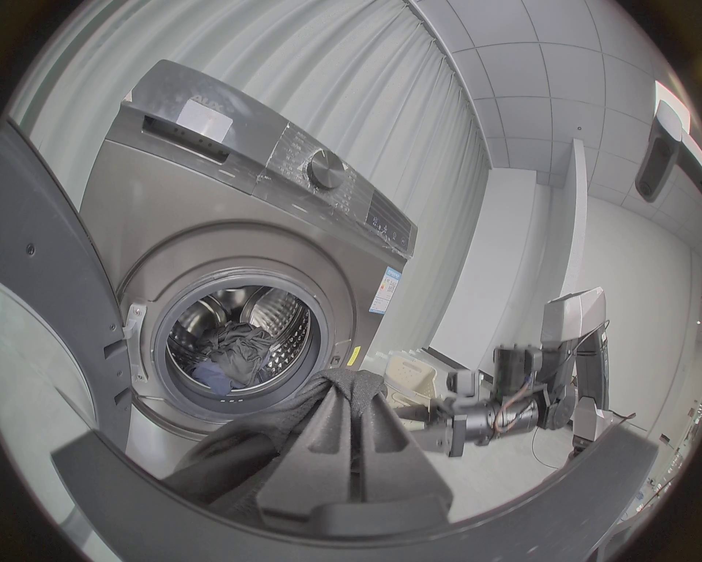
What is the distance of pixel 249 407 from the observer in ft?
1.103

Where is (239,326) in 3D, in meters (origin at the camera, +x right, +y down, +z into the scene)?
(-0.304, 0.127, 0.464)

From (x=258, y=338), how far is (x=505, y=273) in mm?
2705

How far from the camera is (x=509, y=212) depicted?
6.781 feet

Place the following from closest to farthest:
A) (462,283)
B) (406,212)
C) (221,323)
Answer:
(221,323) < (406,212) < (462,283)

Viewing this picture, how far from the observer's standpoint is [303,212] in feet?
0.878

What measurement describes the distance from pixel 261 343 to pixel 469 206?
253.2 cm

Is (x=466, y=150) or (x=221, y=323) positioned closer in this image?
(x=221, y=323)

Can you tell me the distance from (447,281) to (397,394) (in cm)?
183.5

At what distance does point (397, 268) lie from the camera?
1.495 feet

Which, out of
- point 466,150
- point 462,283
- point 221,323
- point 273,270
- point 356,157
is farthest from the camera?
point 462,283

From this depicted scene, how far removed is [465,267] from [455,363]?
1279mm

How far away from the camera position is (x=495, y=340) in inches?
77.70

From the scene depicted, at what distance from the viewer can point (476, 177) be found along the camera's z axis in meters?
2.008

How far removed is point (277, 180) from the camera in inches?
8.92

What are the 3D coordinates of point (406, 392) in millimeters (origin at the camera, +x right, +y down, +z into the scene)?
(203, 419, 631)

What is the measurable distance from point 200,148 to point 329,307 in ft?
1.082

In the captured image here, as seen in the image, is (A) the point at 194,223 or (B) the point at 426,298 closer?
(A) the point at 194,223

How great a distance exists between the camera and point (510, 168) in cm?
210.3

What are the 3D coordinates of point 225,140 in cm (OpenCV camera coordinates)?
(-14.8, -16.4, 16.6)

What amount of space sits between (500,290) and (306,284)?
8.471ft

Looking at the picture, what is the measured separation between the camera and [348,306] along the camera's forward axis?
0.398m

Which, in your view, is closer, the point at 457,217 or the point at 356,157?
the point at 356,157
